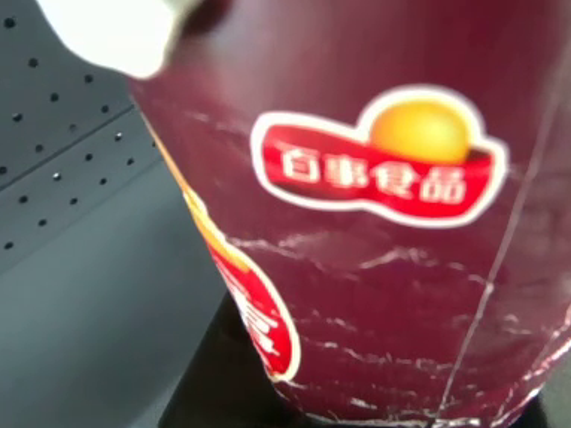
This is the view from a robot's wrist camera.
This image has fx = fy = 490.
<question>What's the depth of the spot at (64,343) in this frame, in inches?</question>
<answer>About 12 in</answer>
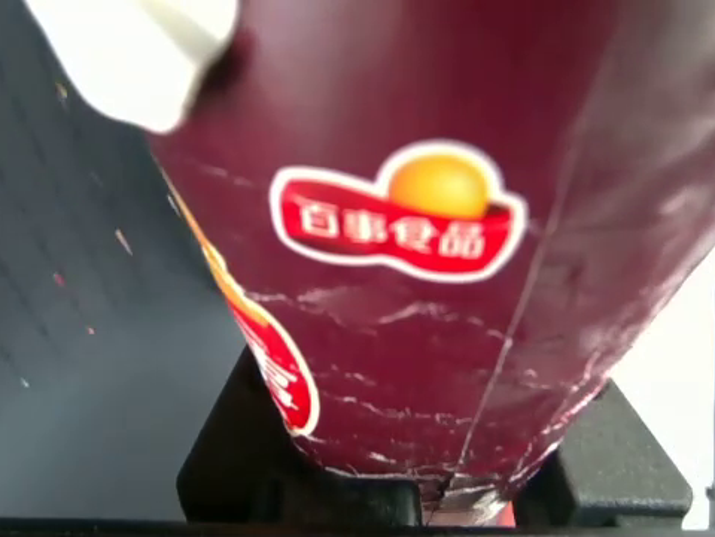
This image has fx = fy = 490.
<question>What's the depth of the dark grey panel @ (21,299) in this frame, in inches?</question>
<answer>About 12 in</answer>
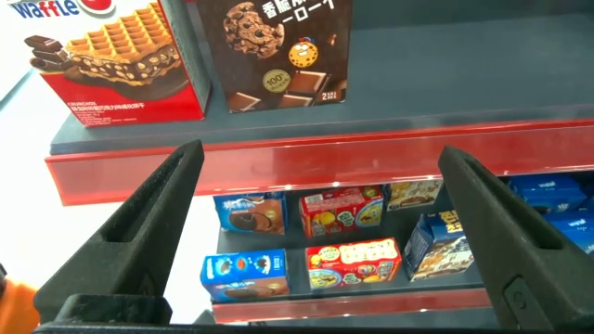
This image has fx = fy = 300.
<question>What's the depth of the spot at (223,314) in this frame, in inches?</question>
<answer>About 20 in</answer>
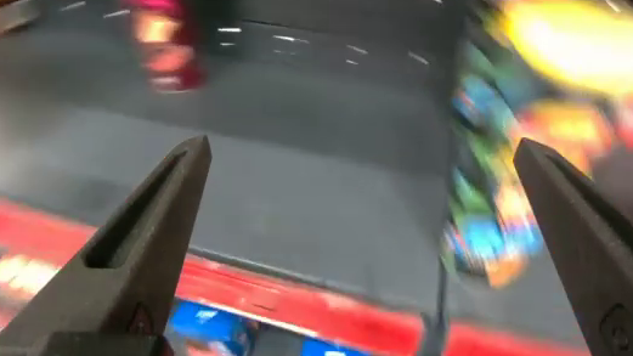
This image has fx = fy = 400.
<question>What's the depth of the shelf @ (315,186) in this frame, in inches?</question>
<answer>About 15 in</answer>
